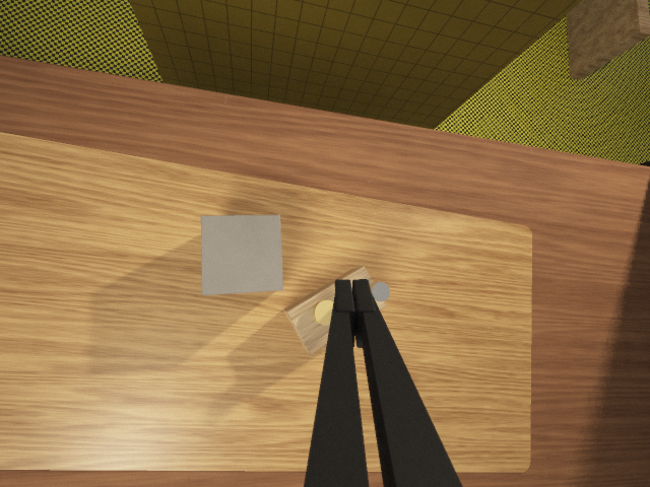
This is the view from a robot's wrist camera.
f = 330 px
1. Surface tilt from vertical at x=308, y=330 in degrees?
90 degrees.
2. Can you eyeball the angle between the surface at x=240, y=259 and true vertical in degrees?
90 degrees.
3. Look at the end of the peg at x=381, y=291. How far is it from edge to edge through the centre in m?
0.014 m.
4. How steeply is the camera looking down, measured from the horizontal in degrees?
75 degrees.
